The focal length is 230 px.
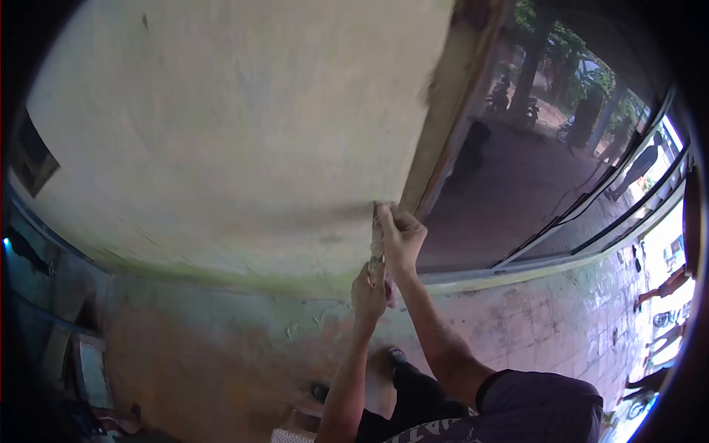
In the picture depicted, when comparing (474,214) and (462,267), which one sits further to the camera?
(462,267)

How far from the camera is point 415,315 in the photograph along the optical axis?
37.9 cm

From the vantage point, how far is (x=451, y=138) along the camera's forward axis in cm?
29.5

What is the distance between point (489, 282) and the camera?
1165mm

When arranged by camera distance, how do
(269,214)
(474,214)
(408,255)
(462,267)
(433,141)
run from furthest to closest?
(462,267) → (474,214) → (269,214) → (408,255) → (433,141)

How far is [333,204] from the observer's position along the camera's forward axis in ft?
1.325

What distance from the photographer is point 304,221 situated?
459 mm

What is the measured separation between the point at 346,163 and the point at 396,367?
127.1 cm

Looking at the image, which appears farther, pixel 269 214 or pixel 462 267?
pixel 462 267

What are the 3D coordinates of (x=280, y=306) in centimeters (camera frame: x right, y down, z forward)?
(-46.0, 51.9, 129.5)

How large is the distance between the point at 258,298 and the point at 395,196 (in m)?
1.228

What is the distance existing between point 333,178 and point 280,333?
1238 millimetres

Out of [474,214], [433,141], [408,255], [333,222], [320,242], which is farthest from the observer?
[474,214]

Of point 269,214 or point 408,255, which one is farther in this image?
point 269,214

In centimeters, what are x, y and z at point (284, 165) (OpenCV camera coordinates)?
(-9.9, -8.1, 30.3)

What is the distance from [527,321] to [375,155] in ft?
6.074

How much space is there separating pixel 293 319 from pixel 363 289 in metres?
1.062

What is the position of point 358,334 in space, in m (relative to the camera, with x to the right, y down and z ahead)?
(0.007, 0.206, 0.385)

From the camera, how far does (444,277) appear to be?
3.408 feet

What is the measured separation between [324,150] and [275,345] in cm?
131.5

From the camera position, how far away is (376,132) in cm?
26.0

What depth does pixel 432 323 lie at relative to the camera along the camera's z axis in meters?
0.354

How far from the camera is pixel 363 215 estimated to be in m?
0.437
